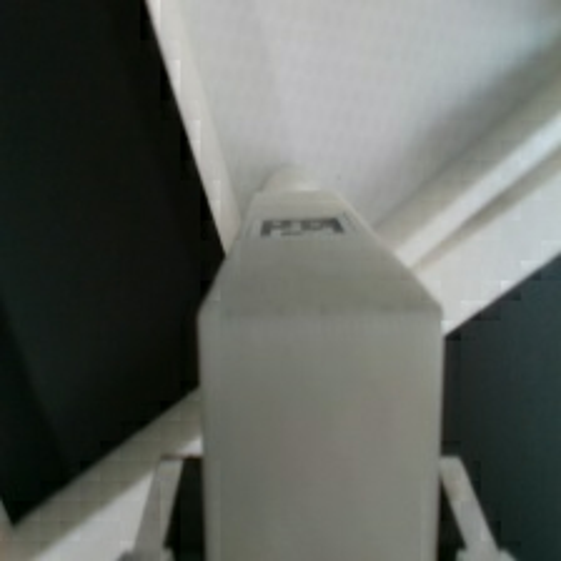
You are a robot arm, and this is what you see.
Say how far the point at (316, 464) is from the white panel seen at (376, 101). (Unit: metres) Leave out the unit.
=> 0.14
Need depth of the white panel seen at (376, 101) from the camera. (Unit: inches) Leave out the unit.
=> 7
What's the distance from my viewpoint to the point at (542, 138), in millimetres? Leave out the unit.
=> 165
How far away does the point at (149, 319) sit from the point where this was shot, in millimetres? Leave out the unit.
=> 192
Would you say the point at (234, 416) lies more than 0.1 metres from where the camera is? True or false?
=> false
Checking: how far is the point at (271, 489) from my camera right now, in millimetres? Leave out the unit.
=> 62
